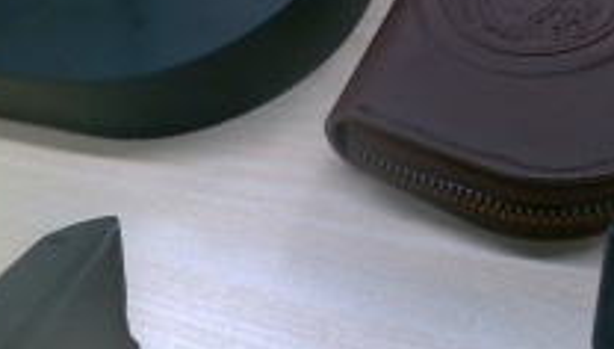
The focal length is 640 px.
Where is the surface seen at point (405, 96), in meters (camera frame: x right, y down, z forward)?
(0.025, -0.019, 0.161)

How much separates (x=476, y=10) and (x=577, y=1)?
25mm

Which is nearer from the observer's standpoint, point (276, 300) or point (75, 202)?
point (276, 300)

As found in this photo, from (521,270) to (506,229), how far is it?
0.011m

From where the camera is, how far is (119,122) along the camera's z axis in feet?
0.673

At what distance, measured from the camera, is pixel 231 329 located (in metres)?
0.167

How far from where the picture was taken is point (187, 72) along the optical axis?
0.617 feet

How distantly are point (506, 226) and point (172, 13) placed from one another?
14.7 cm

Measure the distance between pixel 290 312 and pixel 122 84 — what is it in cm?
8.3

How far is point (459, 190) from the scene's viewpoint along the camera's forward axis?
0.512ft

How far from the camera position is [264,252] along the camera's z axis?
0.178 meters

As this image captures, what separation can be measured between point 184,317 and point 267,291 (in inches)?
0.94

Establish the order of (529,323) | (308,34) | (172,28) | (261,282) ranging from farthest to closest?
1. (172,28)
2. (308,34)
3. (261,282)
4. (529,323)

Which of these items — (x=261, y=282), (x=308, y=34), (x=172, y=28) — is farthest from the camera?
(x=172, y=28)

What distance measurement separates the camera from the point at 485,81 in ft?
0.519

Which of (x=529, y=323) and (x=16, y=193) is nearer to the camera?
(x=529, y=323)

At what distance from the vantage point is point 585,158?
5.56 inches

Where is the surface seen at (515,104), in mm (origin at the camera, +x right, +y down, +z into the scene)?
(49, -16, 153)

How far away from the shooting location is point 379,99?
16.3cm

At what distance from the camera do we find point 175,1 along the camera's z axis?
0.243 m

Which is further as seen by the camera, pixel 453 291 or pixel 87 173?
pixel 87 173

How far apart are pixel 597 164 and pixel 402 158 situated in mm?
45

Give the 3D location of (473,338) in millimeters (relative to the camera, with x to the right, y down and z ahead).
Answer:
(40, 39, 151)
